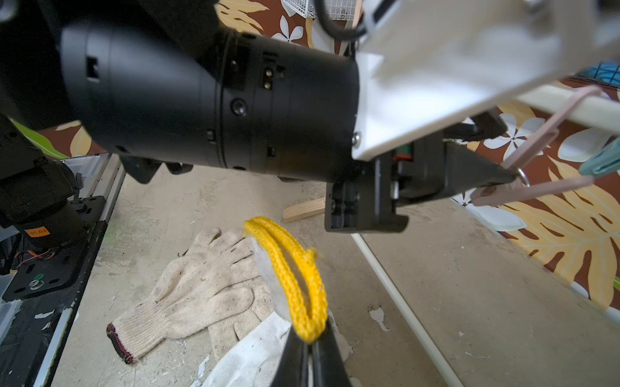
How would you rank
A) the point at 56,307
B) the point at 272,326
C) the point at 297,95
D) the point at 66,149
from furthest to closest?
the point at 66,149
the point at 56,307
the point at 272,326
the point at 297,95

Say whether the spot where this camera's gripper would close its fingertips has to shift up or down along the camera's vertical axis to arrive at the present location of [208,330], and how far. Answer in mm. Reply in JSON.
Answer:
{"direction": "down", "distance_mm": 117}

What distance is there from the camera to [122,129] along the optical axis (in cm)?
8.0

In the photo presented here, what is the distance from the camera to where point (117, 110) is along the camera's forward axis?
0.249 ft

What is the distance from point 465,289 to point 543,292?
0.129 metres

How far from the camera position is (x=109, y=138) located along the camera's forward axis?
0.083 meters

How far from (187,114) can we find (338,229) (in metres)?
0.084

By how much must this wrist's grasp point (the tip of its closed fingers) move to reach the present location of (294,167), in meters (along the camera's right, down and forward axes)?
(-0.007, -0.061, 0.000)

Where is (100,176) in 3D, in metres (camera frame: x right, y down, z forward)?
(-0.487, -0.037, 0.506)

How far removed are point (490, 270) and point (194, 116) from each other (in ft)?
1.603

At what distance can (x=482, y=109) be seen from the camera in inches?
2.14

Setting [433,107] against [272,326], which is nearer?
[433,107]

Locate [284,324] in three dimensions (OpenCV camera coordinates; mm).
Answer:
(-30, 154, 272)

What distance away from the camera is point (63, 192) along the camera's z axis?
0.316m

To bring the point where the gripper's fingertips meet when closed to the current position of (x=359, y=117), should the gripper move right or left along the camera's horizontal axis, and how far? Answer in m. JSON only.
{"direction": "right", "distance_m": 0.019}

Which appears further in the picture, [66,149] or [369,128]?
[66,149]

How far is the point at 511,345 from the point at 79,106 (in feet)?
1.523

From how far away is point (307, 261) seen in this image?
8.8 centimetres

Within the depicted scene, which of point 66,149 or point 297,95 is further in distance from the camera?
point 66,149

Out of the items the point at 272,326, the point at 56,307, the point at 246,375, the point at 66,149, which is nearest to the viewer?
the point at 246,375

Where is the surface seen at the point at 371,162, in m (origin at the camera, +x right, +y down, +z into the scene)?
(0.024, -0.011, 0.085)

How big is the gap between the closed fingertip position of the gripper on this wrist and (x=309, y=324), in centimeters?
2.4

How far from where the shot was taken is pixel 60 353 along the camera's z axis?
257 millimetres

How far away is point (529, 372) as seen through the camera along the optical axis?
267 mm

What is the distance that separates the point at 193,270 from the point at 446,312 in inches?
15.01

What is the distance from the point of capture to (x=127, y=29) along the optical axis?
7.2 cm

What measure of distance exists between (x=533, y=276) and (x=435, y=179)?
1.525ft
